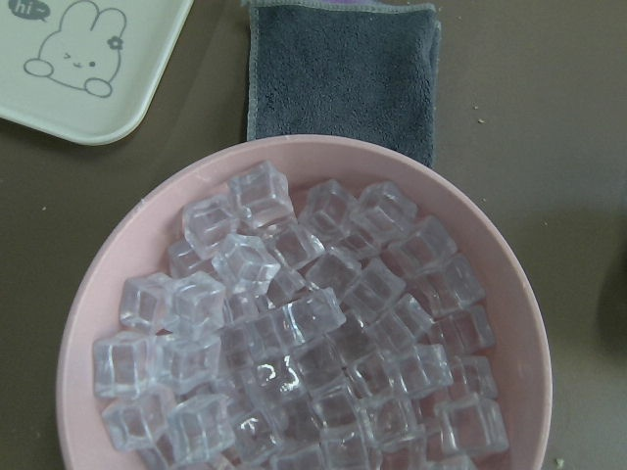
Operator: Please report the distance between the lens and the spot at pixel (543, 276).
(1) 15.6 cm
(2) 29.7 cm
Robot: (2)
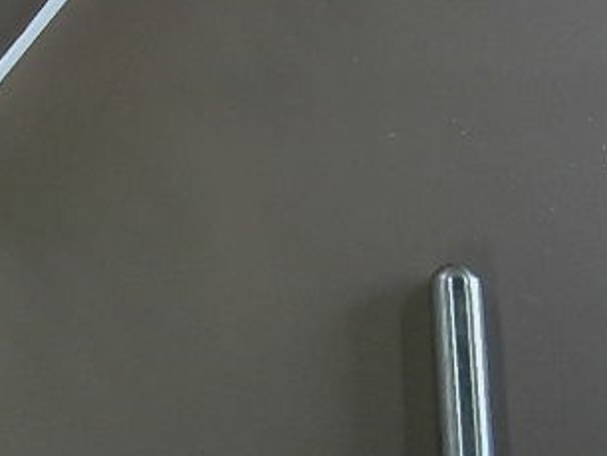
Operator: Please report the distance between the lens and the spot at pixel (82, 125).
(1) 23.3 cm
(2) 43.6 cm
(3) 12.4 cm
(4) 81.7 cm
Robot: (2)
